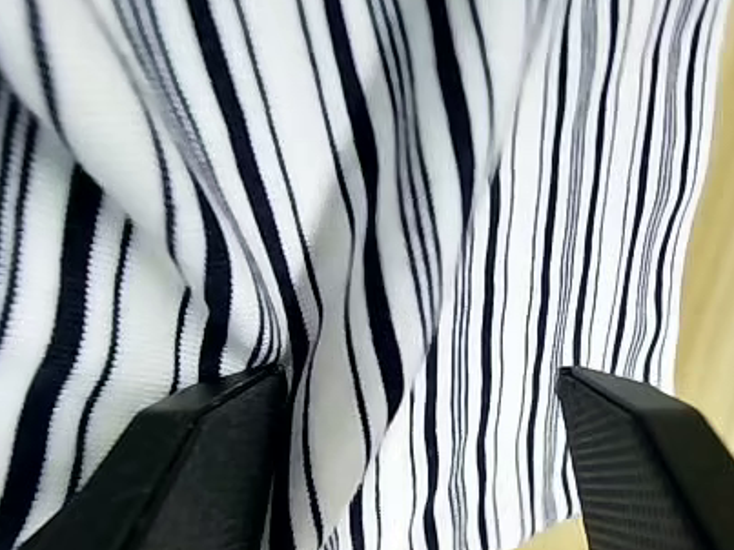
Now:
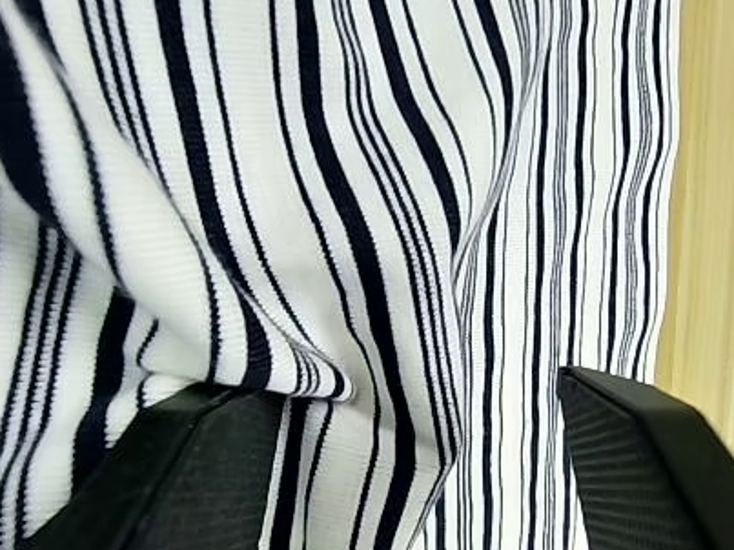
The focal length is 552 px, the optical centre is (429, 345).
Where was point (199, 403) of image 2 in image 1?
on the gripper
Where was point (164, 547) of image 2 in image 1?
on the gripper
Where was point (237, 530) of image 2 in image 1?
on the gripper
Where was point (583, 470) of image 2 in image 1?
on the gripper
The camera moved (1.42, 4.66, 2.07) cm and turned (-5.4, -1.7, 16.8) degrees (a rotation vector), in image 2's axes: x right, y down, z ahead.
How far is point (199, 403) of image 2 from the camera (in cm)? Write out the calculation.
In image 1: it moves with the camera, so can't triangulate
Depth by eye ≈ 7.5 cm
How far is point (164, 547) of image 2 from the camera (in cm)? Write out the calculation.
In image 1: it moves with the camera, so can't triangulate
Depth by eye ≈ 6.1 cm
